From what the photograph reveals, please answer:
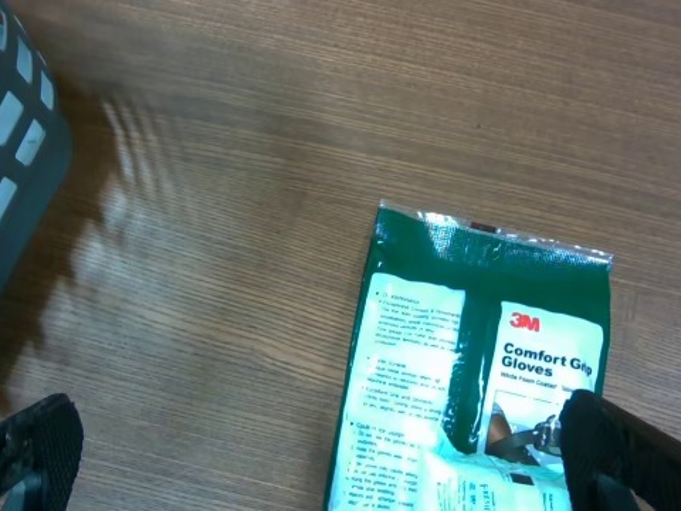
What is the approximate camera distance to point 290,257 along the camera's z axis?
265 millimetres

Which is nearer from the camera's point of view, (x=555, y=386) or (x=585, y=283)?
(x=555, y=386)

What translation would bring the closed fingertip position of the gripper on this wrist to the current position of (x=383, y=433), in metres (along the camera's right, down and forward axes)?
(0.026, 0.055, 0.135)

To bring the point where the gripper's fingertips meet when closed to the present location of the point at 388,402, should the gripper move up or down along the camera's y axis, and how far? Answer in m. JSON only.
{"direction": "down", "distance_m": 0.040}

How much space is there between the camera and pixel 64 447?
8.5cm

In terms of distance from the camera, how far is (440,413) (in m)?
0.23

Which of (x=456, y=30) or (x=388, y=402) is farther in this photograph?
(x=456, y=30)

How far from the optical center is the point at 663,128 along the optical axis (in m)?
0.30

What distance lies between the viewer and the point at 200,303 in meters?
0.26

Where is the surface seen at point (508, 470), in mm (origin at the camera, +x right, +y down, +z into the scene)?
(77, 98, 212)

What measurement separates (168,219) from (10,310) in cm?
10.0

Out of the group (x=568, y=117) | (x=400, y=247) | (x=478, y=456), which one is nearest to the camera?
(x=478, y=456)

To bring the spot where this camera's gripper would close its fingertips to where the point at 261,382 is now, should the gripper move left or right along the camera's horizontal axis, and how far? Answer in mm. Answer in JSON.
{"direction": "left", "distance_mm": 38}

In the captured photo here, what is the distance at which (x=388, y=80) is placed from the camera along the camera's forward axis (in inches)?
11.62

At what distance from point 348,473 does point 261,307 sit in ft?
0.32

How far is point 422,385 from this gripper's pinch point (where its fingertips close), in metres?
0.15

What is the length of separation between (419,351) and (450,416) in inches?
1.40

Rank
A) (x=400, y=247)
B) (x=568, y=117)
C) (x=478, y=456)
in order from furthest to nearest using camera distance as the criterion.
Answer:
1. (x=568, y=117)
2. (x=400, y=247)
3. (x=478, y=456)

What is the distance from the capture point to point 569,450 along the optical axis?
9.0cm

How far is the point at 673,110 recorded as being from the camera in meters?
0.30

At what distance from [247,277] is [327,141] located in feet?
0.32

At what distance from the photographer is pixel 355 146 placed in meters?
0.28

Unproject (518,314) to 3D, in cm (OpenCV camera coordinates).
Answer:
(9.5, 3.1, 24.8)

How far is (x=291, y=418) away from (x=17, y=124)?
200 millimetres

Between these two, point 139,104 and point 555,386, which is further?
point 139,104

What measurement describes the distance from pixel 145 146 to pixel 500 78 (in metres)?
0.23

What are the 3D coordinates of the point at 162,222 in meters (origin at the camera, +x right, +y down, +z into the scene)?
(-0.104, -0.019, 0.265)
